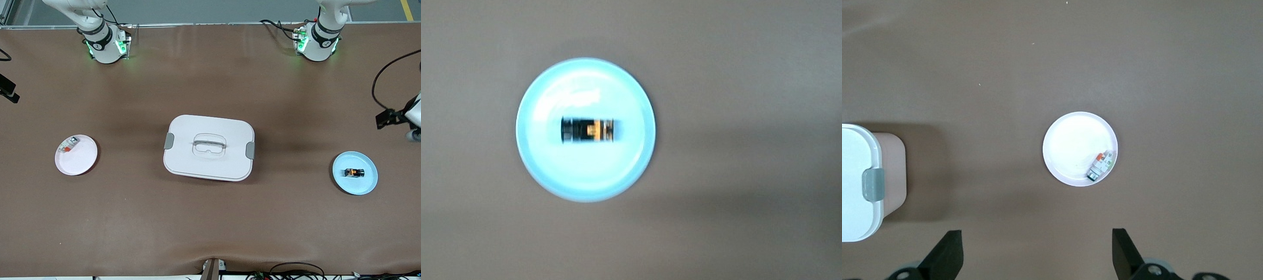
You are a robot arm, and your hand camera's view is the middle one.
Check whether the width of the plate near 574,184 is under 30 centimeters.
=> yes
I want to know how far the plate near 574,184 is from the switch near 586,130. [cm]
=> roughly 8 centimeters
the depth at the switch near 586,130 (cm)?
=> roughly 42 centimeters
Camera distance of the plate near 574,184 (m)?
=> roughly 0.47 meters
